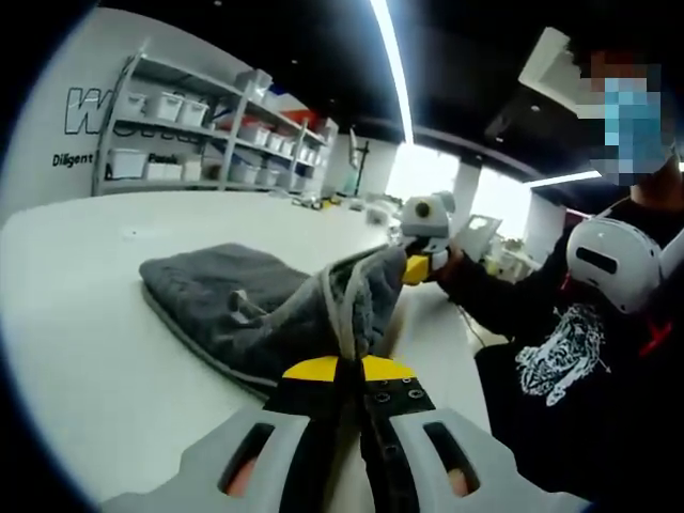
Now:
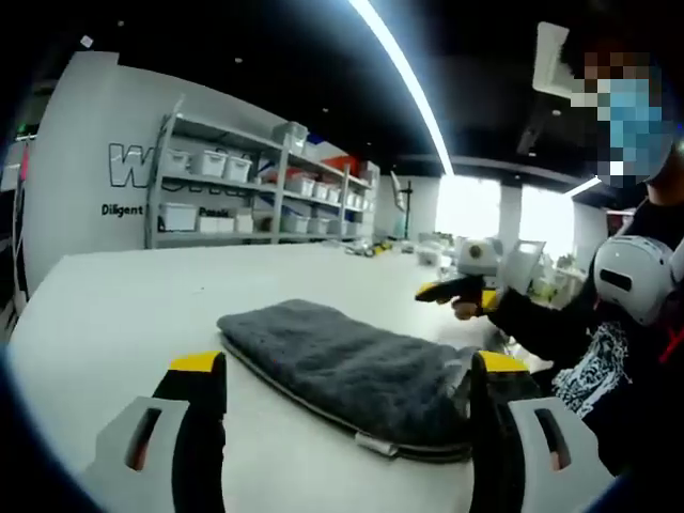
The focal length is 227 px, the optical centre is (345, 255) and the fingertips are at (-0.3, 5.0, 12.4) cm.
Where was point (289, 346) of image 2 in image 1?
[213, 297]
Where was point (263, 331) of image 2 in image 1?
[186, 278]
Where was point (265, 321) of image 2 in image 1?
[192, 266]
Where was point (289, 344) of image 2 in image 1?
[213, 295]
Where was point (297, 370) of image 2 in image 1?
[218, 326]
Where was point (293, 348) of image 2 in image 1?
[217, 300]
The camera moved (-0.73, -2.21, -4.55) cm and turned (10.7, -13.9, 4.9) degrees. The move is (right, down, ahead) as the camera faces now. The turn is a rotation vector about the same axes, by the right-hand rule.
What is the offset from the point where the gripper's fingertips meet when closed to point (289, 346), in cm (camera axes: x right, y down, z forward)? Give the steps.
In image 1: (213, 297)
Lens distortion: too large to triangulate
Estimated depth ~ 24.0 cm
Right of the camera ~ -6.5 cm
Down from the camera ~ 10.4 cm
From the fingertips = (right, down, depth) - fingertips = (-6.5, 10.4, 24.0) - (-0.3, 5.0, 12.4) = (-6.2, 5.4, 11.6) cm
Between the fingers? no
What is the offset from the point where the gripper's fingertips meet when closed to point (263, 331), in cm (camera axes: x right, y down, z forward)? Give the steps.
In image 1: (186, 278)
Lens distortion: too large to triangulate
Estimated depth ~ 26.5 cm
Right of the camera ~ -10.5 cm
Down from the camera ~ 9.7 cm
From the fingertips = (right, down, depth) - fingertips = (-10.5, 9.7, 26.5) - (-0.3, 5.0, 12.4) = (-10.2, 4.7, 14.1) cm
Between the fingers? no
